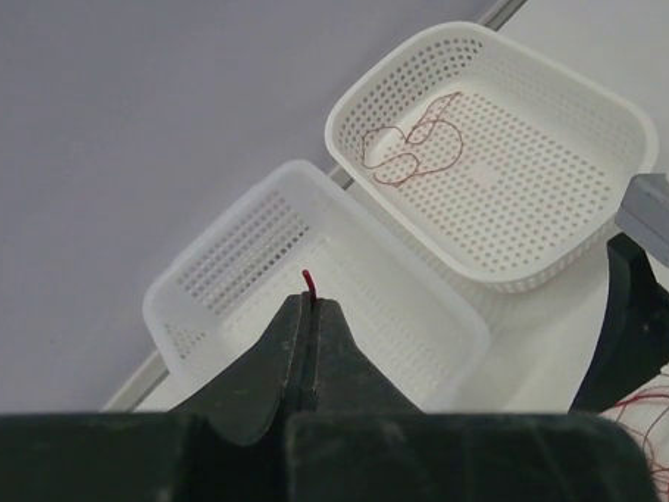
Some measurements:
Operator: Is the surface at [371, 243] less than 10 inches away from where the picture was taken?
Robot: no
Operator: Camera-to-surface at [665, 92] range? (Unit: inches) A rough figure will do.
Robot: The scene depth at the surface at [665, 92] is 25 inches.
Operator: which is deeper the surface at [8, 195] or the surface at [425, 64]
Robot: Looking at the surface at [8, 195] and the surface at [425, 64], the one further back is the surface at [425, 64].
Operator: how far between the surface at [21, 271] and the surface at [425, 64]
(Unit: inches) A rough figure will do.
Robot: Measured in 3D, the distance from the surface at [21, 271] to the surface at [425, 64] is 21 inches.
